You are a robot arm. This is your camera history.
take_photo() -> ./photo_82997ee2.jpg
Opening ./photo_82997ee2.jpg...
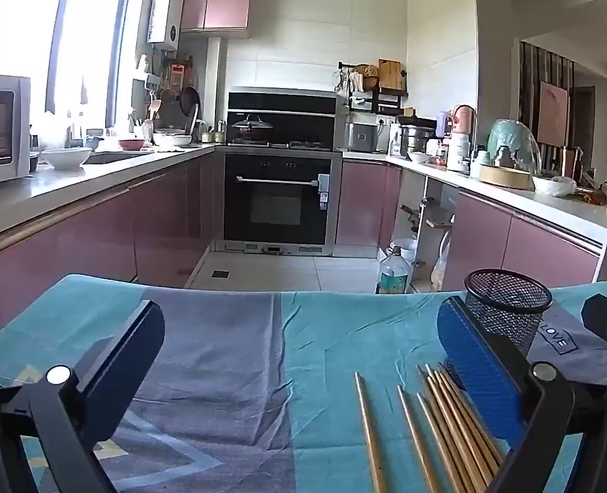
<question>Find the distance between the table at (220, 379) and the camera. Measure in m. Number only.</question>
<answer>0.26</answer>
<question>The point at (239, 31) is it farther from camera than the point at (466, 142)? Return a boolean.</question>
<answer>True</answer>
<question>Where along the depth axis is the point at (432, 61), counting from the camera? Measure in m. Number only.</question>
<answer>2.01</answer>
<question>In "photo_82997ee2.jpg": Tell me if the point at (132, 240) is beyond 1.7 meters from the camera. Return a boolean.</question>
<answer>False</answer>
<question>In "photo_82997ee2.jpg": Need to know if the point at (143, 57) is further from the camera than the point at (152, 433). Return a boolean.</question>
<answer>True</answer>
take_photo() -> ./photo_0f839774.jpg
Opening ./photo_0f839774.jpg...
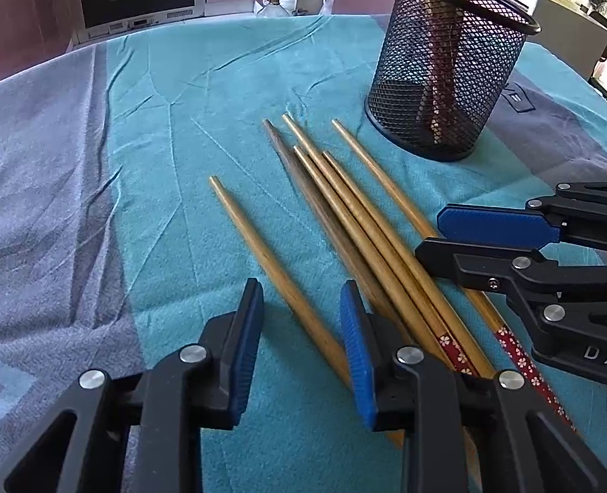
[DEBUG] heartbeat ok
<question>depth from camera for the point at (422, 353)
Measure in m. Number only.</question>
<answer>0.08</answer>
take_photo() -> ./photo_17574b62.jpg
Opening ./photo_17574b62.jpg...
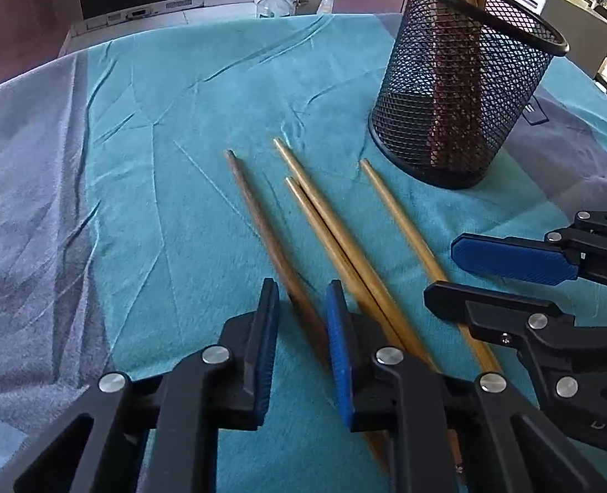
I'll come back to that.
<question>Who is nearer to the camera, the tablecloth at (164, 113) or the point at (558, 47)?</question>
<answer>point at (558, 47)</answer>
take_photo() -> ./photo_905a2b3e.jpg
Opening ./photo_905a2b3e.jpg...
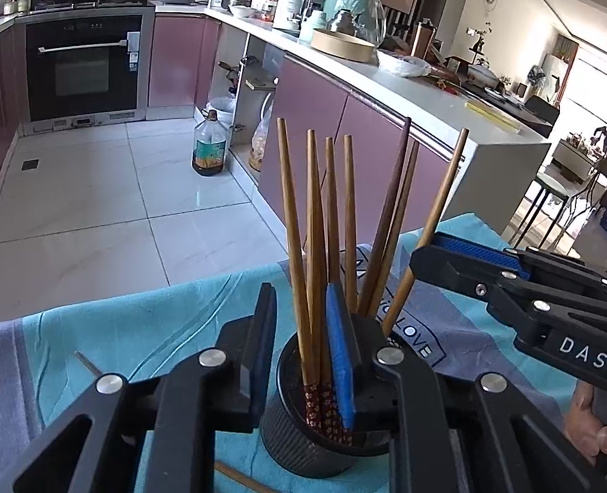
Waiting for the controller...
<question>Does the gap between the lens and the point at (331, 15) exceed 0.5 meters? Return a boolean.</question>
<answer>True</answer>
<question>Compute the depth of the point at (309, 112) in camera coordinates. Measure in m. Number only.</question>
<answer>1.03</answer>
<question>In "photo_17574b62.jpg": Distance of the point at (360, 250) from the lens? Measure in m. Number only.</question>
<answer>0.14</answer>
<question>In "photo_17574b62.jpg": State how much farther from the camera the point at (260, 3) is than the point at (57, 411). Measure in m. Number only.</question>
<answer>1.19</answer>
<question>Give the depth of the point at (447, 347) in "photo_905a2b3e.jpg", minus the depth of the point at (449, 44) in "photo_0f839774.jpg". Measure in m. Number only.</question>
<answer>0.18</answer>
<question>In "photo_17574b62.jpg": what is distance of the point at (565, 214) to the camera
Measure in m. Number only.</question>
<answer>0.17</answer>
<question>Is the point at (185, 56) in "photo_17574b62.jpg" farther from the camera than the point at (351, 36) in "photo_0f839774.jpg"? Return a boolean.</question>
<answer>False</answer>
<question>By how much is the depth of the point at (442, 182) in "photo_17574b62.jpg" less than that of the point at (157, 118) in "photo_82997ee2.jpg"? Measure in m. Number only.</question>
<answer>1.88</answer>
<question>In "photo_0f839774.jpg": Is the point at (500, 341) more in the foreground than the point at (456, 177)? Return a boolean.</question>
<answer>True</answer>
